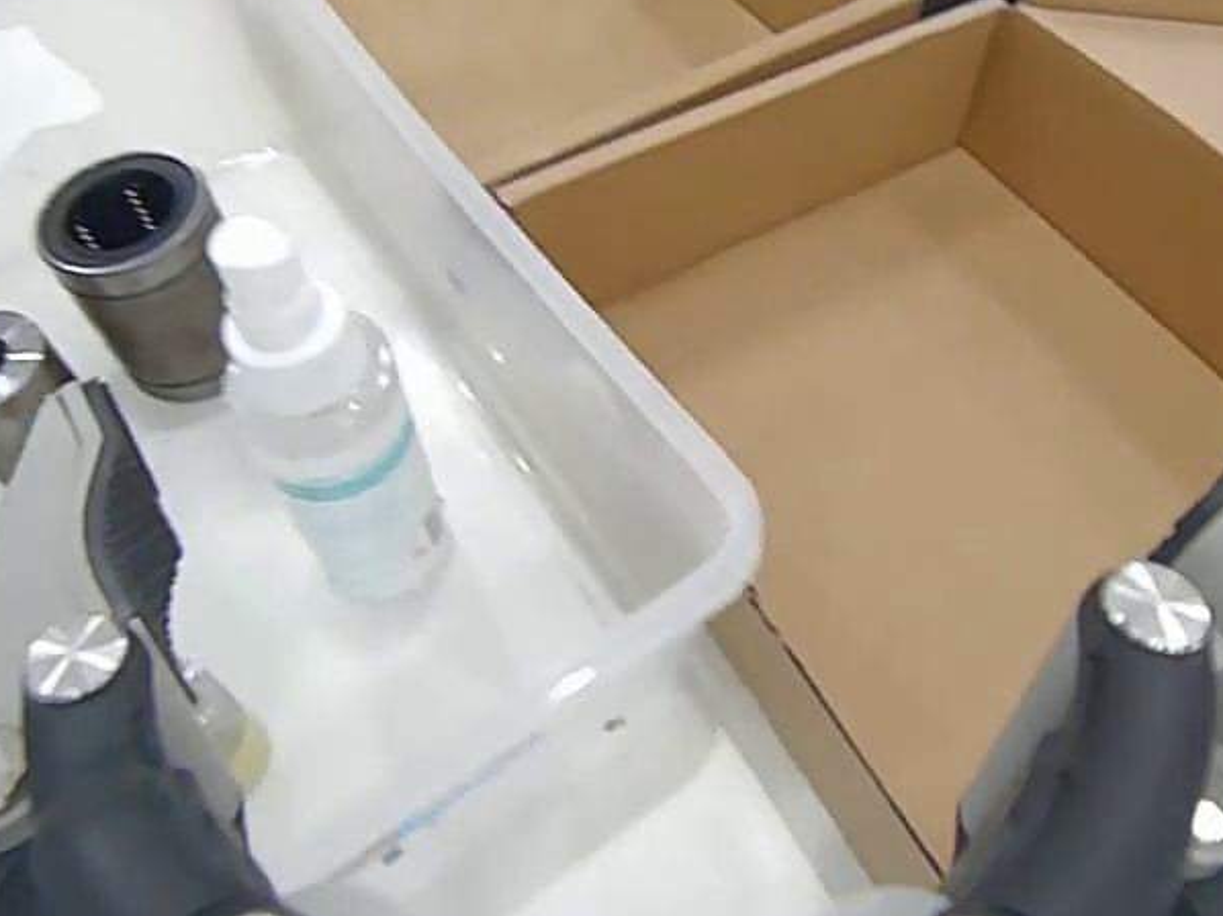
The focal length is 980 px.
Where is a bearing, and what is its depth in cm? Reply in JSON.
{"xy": [131, 264], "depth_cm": 28.3}
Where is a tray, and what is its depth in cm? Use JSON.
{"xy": [612, 387], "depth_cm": 22.8}
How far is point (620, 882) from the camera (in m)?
0.253
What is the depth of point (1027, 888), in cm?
6.7
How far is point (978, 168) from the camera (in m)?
0.403
